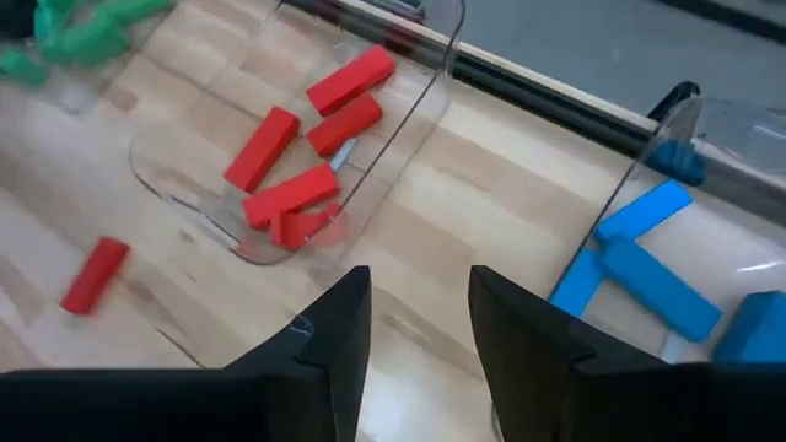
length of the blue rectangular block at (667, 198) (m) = 0.08
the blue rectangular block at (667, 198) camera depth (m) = 0.32
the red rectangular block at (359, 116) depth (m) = 0.38
